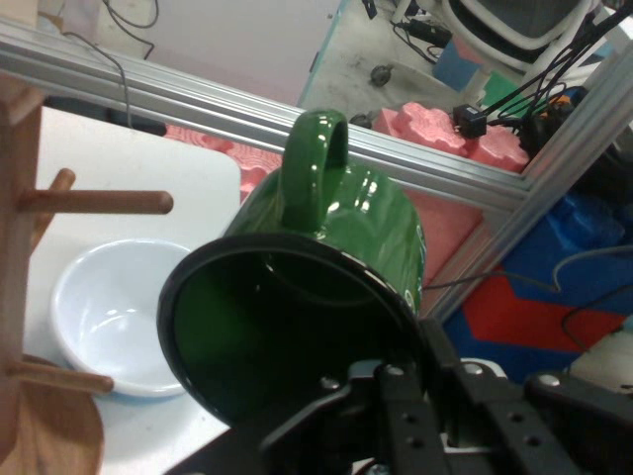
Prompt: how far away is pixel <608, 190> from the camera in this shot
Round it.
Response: The distance between the lens and pixel <608, 190> is 110 centimetres.

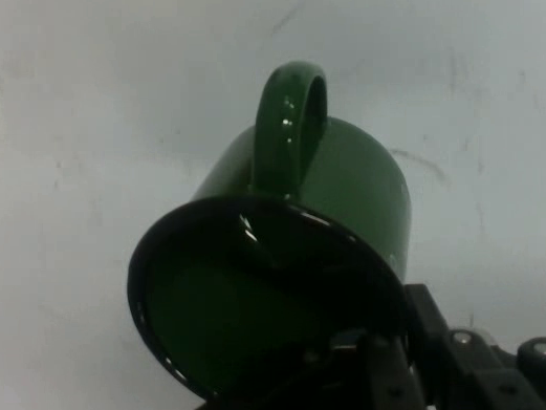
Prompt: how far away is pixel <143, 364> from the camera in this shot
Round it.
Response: The distance between the lens and pixel <143, 364> is 41 centimetres.

